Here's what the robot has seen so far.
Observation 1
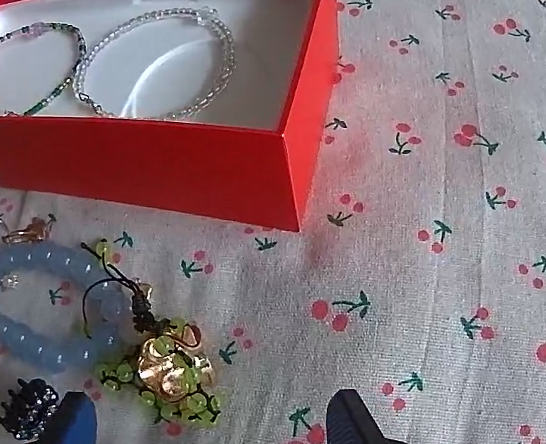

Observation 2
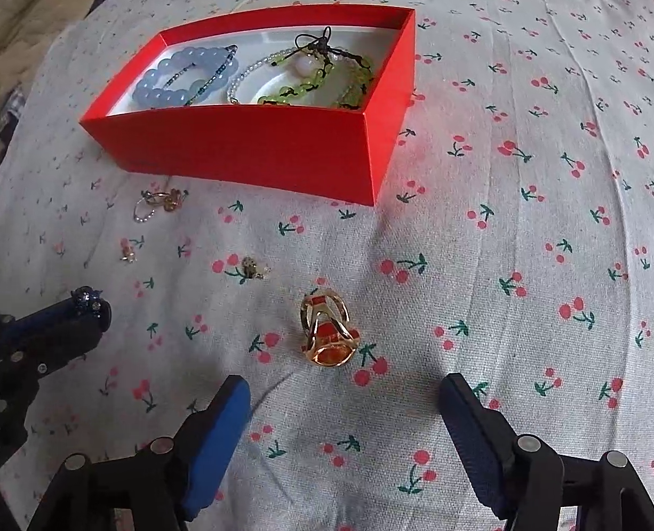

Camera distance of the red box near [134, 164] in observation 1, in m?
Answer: The red box near [134, 164] in observation 1 has a depth from the camera of 0.147 meters.
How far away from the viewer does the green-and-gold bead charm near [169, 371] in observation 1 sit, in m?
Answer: The green-and-gold bead charm near [169, 371] in observation 1 is at a depth of 0.134 meters.
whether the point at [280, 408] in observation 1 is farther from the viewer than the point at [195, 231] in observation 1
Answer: no
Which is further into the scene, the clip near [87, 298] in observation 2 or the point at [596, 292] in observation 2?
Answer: Of the clip near [87, 298] in observation 2 and the point at [596, 292] in observation 2, the more remote from the camera is the clip near [87, 298] in observation 2.
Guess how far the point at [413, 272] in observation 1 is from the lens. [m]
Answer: The photo places the point at [413, 272] in observation 1 at a depth of 0.150 meters.
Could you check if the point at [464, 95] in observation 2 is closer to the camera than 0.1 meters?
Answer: no
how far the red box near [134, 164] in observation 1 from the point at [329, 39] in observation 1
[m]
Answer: Going straight from the red box near [134, 164] in observation 1 to the point at [329, 39] in observation 1 covers 0.085 meters.
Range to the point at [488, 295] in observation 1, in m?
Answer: The distance between the lens and the point at [488, 295] in observation 1 is 0.143 meters.
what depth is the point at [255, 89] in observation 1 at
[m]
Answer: The point at [255, 89] in observation 1 lies at roughly 0.151 meters from the camera.
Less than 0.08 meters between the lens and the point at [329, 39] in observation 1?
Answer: no
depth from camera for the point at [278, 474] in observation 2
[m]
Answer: The distance from the camera to the point at [278, 474] in observation 2 is 0.106 meters.
